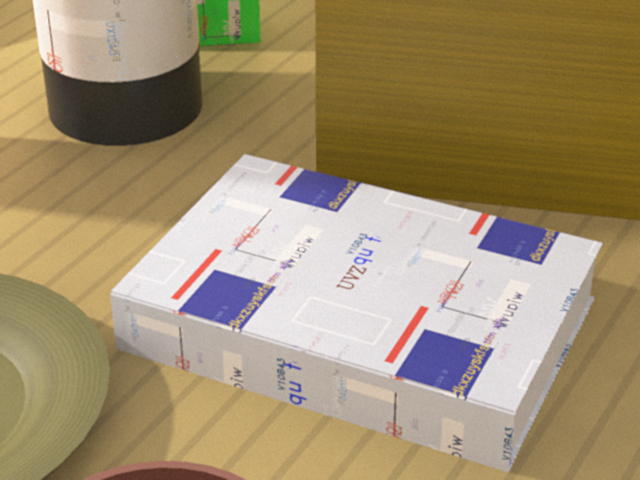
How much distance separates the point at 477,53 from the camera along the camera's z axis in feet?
2.165

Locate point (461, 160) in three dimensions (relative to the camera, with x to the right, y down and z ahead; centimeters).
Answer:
(7.2, -4.0, 69.5)

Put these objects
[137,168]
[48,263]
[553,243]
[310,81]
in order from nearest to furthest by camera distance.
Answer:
[553,243]
[48,263]
[137,168]
[310,81]

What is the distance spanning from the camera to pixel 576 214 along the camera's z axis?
69.9 centimetres

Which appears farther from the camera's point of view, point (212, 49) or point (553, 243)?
point (212, 49)

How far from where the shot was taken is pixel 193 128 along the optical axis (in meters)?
0.771

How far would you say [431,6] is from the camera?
2.134 feet

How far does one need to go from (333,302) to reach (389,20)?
0.500ft

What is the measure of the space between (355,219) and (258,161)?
7.0 cm

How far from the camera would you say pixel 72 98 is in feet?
2.444

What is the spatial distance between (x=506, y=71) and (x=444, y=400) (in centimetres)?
19.2

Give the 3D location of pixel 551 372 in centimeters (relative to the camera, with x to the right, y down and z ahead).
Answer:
(10.0, 5.7, 59.6)

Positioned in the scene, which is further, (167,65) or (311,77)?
(311,77)

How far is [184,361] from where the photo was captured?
0.597m

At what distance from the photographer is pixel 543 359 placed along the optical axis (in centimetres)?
57.1

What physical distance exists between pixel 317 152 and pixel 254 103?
9.8cm

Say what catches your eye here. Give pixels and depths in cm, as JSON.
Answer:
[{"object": "book", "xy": [363, 306], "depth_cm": 58.6}]

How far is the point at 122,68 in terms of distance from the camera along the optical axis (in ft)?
2.389
